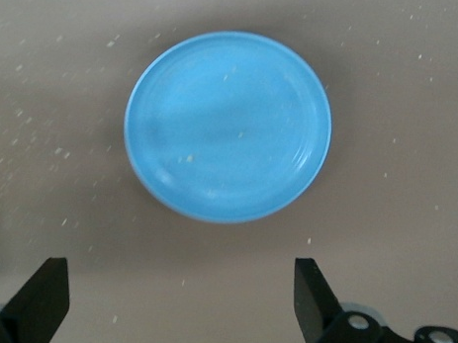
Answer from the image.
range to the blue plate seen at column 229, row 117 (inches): 15.1
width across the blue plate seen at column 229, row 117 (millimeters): 200
